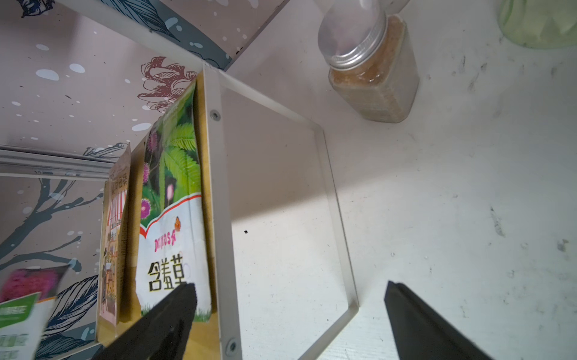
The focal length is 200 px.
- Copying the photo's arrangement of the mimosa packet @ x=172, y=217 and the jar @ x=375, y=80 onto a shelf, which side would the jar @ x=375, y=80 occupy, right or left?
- right
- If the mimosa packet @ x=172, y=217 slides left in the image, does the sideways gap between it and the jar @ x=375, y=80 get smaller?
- no
